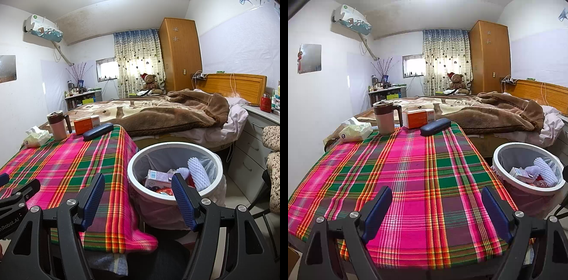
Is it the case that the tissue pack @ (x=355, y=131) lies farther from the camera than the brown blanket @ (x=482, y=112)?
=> No.
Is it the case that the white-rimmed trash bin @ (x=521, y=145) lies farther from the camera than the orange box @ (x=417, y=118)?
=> No.
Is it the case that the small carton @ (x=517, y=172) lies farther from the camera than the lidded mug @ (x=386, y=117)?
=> No.
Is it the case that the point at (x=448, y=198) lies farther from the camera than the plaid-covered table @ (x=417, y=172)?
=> No.
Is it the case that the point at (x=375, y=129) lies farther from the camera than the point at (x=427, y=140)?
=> Yes.
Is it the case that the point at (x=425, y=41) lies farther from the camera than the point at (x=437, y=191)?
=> Yes.
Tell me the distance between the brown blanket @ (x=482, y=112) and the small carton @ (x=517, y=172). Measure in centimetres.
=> 65.8
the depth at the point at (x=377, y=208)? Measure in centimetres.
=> 7.7
